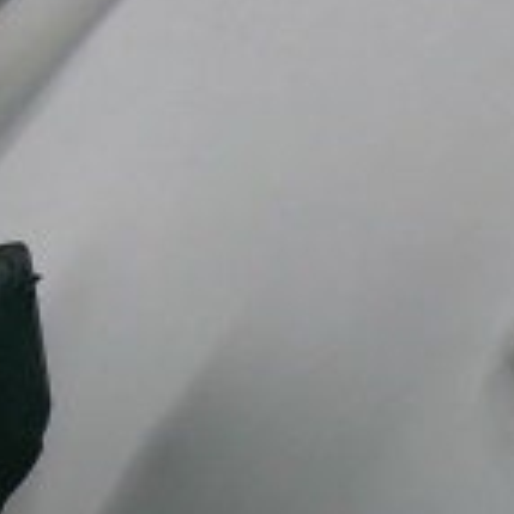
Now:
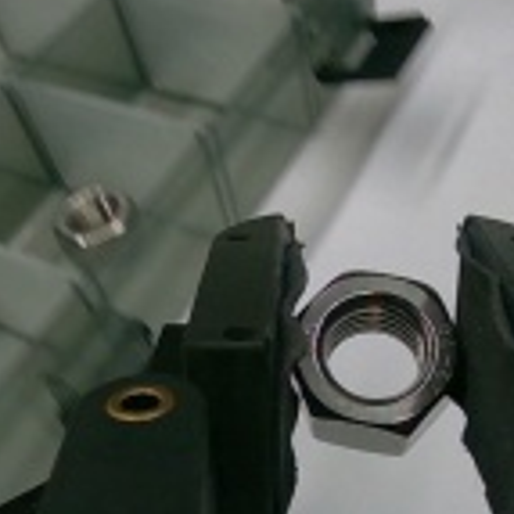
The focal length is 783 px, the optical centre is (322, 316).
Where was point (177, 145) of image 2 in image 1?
out of view
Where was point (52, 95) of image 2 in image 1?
out of view
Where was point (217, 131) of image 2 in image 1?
out of view
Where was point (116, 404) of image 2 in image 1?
on the gripper
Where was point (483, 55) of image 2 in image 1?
out of view
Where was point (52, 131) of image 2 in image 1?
out of view
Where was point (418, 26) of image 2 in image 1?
out of view
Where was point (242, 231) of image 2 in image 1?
on the gripper
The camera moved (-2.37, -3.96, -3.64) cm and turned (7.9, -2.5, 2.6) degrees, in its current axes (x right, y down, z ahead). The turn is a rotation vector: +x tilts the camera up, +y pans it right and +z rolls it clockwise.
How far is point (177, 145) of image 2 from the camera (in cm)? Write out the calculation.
Match in image 1: out of view, so can't triangulate
Estimated depth ~ 19.2 cm
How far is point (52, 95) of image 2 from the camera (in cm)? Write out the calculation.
Match in image 1: out of view, so can't triangulate
Estimated depth ~ 20.1 cm
